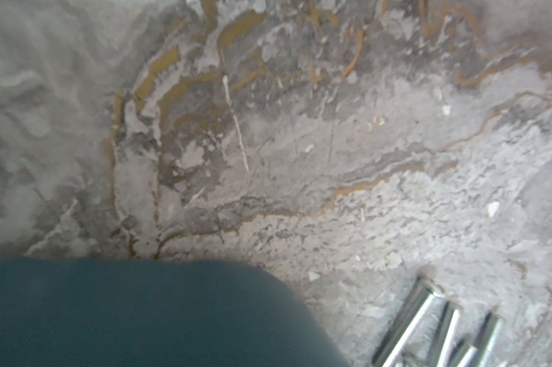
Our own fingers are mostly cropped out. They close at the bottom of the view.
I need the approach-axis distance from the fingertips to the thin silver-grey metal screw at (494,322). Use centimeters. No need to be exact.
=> 2
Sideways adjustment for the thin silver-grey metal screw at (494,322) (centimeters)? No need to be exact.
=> right 11
